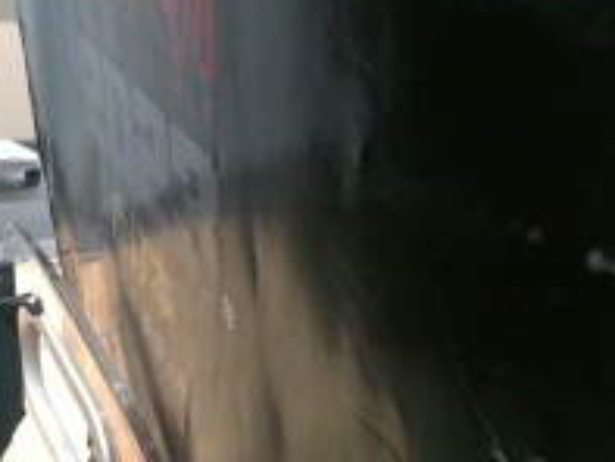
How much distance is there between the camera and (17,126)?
4.619ft

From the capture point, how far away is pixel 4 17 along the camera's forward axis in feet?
4.252

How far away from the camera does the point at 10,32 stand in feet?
4.308

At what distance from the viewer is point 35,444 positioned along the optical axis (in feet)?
1.028
